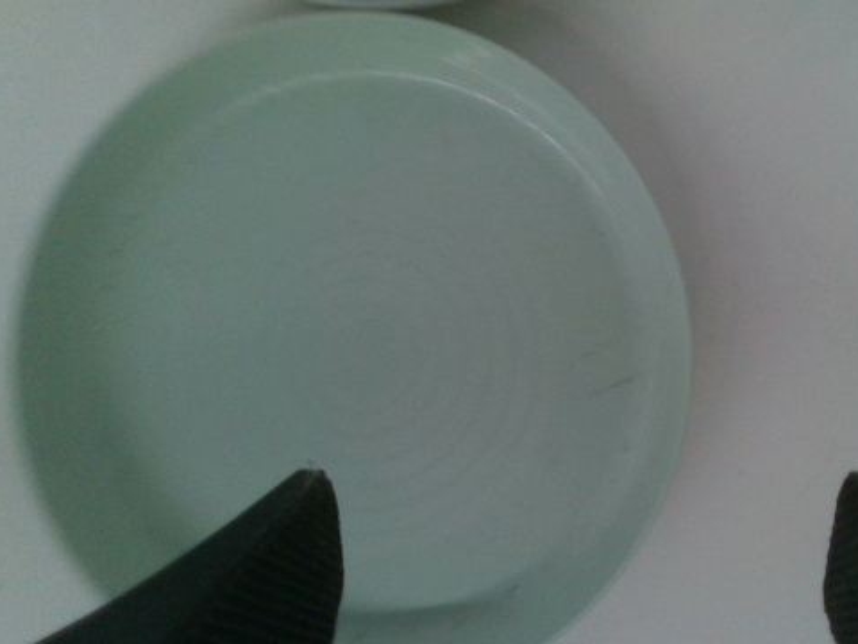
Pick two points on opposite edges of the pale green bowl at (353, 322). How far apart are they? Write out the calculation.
Actual size ~ 19.1 cm
Edges: (16, 328), (689, 328)
Size in pixels = 689 - 16 = 673 px
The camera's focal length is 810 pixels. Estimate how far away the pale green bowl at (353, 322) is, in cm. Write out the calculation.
Distance = focal length * actual size / size in pixels = 810 * 19.1 / 673 = 23.0 cm
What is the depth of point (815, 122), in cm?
23.2
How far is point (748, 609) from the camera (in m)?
0.236
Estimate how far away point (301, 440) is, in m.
0.238
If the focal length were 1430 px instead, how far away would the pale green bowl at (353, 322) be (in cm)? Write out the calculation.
Distance = focal length * actual size / size in pixels = 1430 * 19.1 / 673 = 40.6 cm
